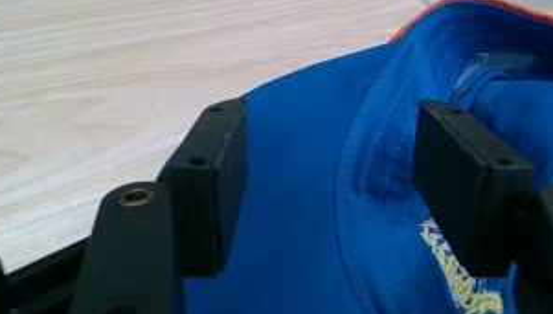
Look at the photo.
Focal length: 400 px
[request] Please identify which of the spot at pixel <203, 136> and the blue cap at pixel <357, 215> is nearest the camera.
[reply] the spot at pixel <203, 136>
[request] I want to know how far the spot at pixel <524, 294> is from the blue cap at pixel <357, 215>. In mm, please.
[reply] approximately 75mm
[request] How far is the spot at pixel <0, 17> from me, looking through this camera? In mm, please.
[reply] approximately 209mm
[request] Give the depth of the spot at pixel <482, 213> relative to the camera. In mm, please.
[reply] approximately 76mm
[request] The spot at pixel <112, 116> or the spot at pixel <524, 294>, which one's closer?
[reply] the spot at pixel <524, 294>
